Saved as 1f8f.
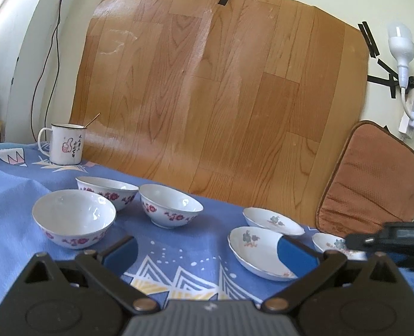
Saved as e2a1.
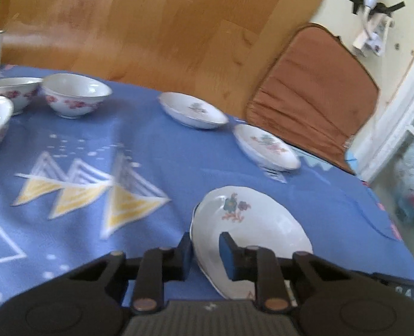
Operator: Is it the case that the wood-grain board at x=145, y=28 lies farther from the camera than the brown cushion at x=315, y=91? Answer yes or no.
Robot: no
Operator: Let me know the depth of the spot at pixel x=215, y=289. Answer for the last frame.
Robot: 0.13 m
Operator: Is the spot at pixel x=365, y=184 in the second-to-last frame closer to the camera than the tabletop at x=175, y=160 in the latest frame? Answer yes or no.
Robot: no
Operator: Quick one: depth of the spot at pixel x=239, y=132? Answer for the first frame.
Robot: 0.51 m
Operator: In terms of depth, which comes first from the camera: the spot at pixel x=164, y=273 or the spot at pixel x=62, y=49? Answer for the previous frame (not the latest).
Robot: the spot at pixel x=164, y=273
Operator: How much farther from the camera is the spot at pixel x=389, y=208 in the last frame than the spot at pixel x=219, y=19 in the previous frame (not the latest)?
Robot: 0.07 m
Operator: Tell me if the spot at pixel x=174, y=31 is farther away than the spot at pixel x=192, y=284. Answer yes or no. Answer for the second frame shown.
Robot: yes
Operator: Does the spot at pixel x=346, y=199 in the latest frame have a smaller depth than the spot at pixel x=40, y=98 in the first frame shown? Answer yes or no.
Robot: yes
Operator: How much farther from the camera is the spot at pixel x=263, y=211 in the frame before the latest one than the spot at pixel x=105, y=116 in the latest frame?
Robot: 0.16 m
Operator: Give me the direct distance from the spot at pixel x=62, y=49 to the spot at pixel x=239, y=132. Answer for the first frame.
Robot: 0.60 m
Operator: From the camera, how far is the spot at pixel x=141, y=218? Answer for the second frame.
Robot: 0.16 m
